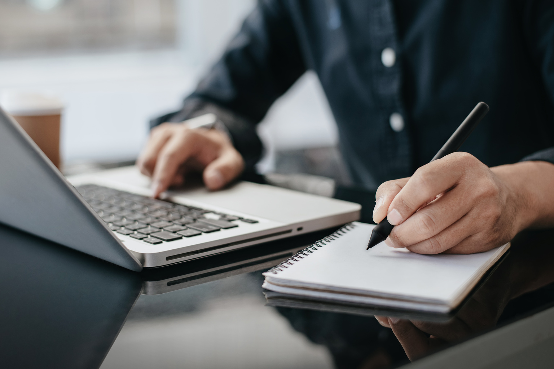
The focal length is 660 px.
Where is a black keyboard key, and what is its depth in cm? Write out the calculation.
Pixel: (219, 223)
Edge pixels: (198, 220), (237, 226)
Size in pixels = sqrt((237 - 198)^2 + (226 - 220)^2) = 39 px
Physical size ≈ 3.4 cm
Depth = focal length * physical size / size in pixels = 660 * 3.4 / 39 = 57.5 cm
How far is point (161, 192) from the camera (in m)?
0.709
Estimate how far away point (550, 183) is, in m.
0.587
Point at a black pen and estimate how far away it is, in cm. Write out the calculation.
Pixel: (443, 152)
Edge pixels: (366, 249), (486, 104)
Size in pixels = sqrt((486 - 366)^2 + (249 - 104)^2) = 188 px
Physical size ≈ 15.8 cm
Depth = focal length * physical size / size in pixels = 660 * 15.8 / 188 = 55.5 cm
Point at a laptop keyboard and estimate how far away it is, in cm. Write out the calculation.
Pixel: (154, 216)
Edge pixels: (79, 192), (255, 222)
Size in pixels = sqrt((255 - 79)^2 + (222 - 192)^2) = 179 px
Physical size ≈ 16.1 cm
Depth = focal length * physical size / size in pixels = 660 * 16.1 / 179 = 59.4 cm
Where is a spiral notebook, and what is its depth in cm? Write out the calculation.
Pixel: (379, 273)
Edge pixels: (266, 271), (482, 276)
Size in pixels = sqrt((482 - 266)^2 + (276 - 271)^2) = 216 px
Physical size ≈ 14.8 cm
Depth = focal length * physical size / size in pixels = 660 * 14.8 / 216 = 45.2 cm
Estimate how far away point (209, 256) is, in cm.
52.9
